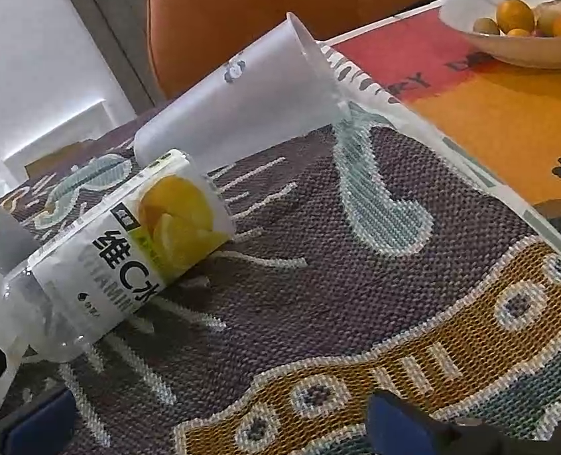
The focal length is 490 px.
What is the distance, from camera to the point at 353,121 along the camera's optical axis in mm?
317

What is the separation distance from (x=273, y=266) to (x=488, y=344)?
12.2cm

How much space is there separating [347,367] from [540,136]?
0.21 meters

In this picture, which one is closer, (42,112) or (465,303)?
(465,303)

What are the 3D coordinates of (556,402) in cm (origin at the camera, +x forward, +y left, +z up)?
(13.8, -9.3, -5.4)

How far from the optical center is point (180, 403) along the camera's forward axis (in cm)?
20.6

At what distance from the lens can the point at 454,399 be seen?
16.2 cm

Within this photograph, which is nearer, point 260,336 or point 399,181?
point 260,336

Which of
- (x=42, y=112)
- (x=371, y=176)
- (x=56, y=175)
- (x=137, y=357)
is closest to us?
(x=137, y=357)

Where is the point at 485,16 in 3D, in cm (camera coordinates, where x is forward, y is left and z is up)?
(41.0, -19.8, 20.1)

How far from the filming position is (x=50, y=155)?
1654 mm

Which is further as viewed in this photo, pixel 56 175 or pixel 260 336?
pixel 56 175

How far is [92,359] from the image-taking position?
9.91 inches

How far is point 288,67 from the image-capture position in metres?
0.30

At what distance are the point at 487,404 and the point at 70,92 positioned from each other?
175.2 centimetres

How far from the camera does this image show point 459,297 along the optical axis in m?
0.19

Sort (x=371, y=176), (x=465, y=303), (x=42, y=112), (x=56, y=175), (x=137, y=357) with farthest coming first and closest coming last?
(x=42, y=112) > (x=56, y=175) > (x=371, y=176) > (x=137, y=357) > (x=465, y=303)

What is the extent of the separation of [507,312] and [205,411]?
0.427 feet

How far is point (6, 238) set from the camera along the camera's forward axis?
11.96 inches

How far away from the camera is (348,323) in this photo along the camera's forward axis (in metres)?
0.21

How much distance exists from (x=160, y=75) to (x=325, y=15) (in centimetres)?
30.1

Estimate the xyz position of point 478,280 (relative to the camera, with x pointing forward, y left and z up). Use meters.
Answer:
(0.191, -0.082, -0.020)
